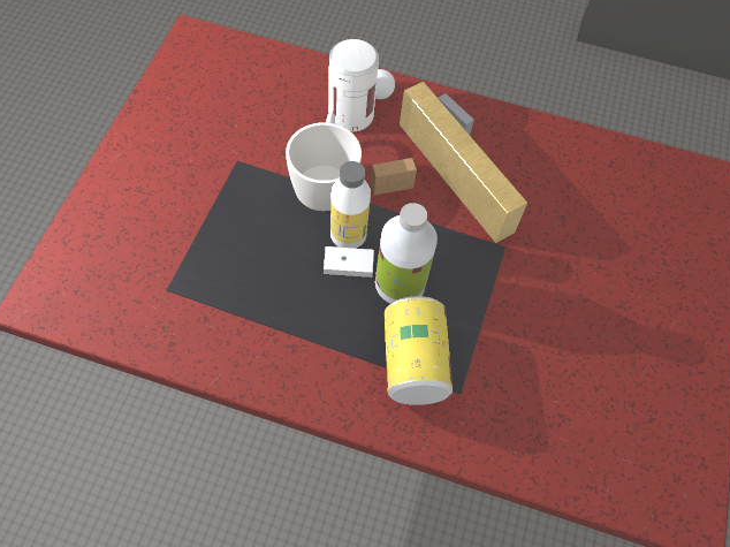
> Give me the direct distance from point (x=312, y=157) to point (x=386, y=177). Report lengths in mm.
109 mm.
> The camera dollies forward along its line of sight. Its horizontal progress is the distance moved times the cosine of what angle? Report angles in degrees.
61°.
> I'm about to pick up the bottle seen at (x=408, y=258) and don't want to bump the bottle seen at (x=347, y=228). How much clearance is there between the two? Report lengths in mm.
42 mm.
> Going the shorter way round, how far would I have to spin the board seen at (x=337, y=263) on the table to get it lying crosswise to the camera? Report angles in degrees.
3°.
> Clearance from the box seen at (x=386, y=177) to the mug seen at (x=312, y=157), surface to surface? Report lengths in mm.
19 mm.
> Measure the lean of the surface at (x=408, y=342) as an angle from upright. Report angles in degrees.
66°.
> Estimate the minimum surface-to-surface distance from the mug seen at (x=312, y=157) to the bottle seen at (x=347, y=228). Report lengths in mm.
9 mm.
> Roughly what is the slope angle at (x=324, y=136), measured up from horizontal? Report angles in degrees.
85°.
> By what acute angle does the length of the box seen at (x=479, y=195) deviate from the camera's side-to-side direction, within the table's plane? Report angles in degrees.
58°.
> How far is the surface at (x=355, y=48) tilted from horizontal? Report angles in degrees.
0°.
